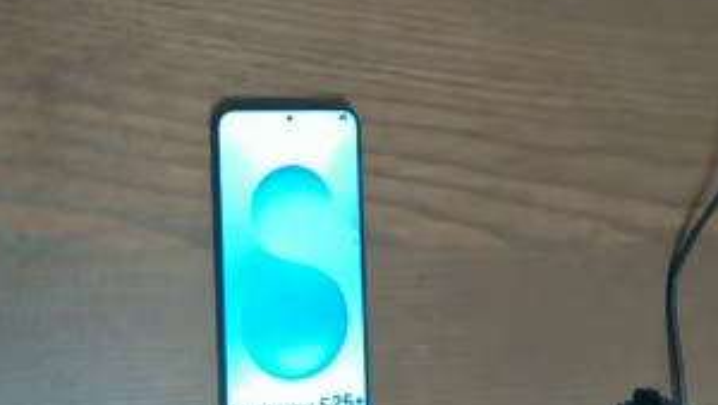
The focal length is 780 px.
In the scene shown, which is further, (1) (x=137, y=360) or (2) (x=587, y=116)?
(2) (x=587, y=116)

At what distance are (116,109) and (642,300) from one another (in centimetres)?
33.2

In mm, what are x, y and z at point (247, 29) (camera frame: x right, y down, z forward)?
(-54, -83, 369)

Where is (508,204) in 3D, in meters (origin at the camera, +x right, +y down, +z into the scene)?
(0.080, 0.001, 0.446)

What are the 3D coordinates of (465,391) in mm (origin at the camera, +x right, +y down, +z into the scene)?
(55, 100, 432)

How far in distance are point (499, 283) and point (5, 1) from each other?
29.1cm

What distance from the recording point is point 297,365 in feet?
1.231

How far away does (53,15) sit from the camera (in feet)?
1.065

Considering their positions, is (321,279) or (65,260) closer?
(65,260)

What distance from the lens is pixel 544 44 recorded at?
1.502 ft

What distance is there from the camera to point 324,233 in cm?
38.0

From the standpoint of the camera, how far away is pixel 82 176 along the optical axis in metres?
0.332

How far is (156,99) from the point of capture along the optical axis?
13.70 inches

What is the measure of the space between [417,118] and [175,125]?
132mm

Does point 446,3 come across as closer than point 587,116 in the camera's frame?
Yes

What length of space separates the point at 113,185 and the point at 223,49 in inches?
3.30

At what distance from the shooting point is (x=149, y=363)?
34.8 cm

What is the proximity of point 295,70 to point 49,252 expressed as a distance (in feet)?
0.480

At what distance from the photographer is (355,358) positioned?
0.390m

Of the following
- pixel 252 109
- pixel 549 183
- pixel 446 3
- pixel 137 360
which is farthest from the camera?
pixel 549 183

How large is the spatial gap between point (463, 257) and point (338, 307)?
83 mm

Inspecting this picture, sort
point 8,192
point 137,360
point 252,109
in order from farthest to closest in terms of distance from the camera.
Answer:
point 252,109, point 137,360, point 8,192

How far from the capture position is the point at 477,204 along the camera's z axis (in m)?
0.435
